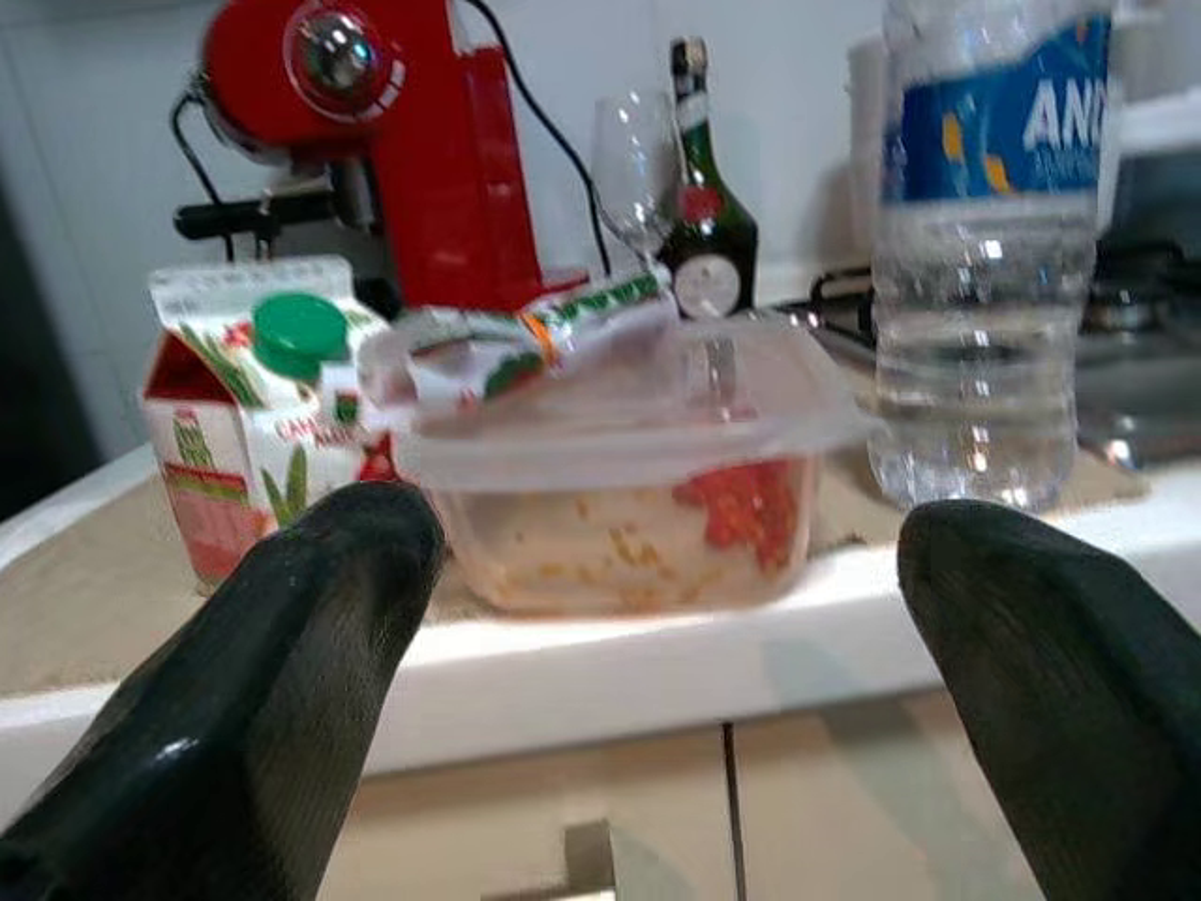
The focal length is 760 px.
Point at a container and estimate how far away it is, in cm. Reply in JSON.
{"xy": [644, 483], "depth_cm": 18.7}
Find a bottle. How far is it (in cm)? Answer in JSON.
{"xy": [986, 229], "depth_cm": 22.4}
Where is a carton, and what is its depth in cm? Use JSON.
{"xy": [256, 440], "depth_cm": 21.7}
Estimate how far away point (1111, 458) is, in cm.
28.8
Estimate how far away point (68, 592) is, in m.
0.284
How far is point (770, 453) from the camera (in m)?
0.183
